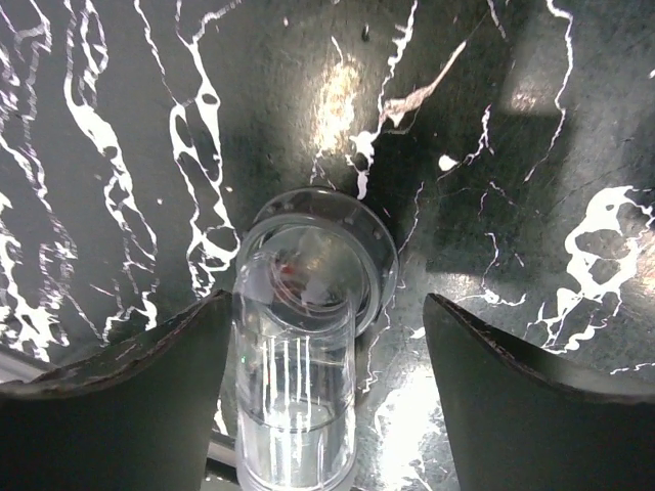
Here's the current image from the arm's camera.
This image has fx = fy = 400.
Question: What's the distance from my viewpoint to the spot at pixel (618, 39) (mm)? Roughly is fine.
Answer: 117 millimeters

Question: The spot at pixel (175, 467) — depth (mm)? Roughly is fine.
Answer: 92 millimeters

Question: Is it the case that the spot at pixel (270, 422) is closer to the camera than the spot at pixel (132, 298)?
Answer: Yes

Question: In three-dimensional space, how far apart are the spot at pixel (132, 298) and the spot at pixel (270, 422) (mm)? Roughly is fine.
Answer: 121 millimeters

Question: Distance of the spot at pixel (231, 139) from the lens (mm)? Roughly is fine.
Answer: 166 millimeters

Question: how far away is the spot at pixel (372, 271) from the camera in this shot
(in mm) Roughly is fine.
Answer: 151 millimeters

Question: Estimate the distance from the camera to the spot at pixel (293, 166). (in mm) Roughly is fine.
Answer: 163 millimeters

